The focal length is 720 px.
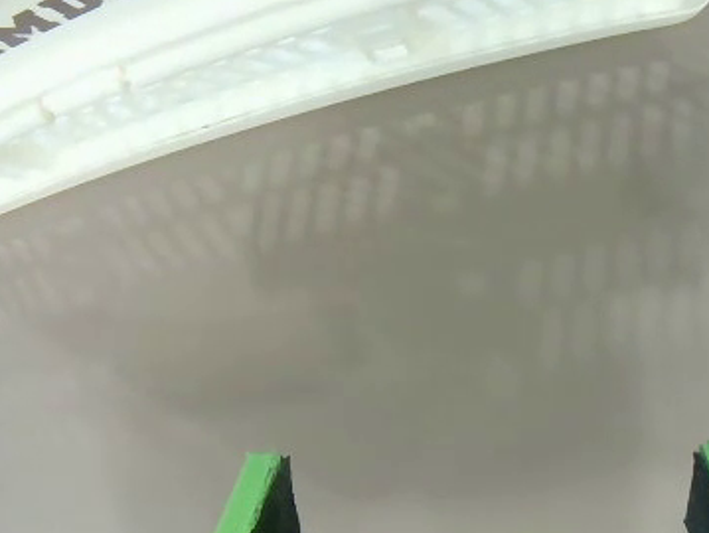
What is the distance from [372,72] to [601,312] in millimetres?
114

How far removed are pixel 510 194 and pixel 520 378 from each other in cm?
6.4

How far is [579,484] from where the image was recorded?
23.9 centimetres

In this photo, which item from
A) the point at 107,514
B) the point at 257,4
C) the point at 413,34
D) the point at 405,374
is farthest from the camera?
the point at 107,514

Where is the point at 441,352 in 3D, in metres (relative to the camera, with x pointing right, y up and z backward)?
(0.030, -0.030, -0.250)

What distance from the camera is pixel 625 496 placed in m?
0.24

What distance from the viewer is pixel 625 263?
0.769ft

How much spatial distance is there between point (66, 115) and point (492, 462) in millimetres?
181

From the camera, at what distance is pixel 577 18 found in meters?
0.22

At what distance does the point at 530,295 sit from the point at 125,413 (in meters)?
0.17

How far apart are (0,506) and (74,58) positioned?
230 millimetres

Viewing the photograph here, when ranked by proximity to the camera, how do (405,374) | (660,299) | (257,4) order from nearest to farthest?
(257,4) < (660,299) < (405,374)

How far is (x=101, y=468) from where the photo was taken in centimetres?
28.4

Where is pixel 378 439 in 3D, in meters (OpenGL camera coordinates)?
(0.008, -0.063, -0.256)

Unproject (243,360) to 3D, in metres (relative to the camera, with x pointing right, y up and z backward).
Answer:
(-0.042, -0.035, -0.267)

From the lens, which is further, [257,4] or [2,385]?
[2,385]

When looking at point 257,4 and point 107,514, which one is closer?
point 257,4

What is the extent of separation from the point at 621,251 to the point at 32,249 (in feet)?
0.78

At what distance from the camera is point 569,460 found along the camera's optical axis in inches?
9.45

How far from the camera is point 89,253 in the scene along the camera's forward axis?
282mm

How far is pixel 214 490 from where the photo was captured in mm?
272

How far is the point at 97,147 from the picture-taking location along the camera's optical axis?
0.826ft
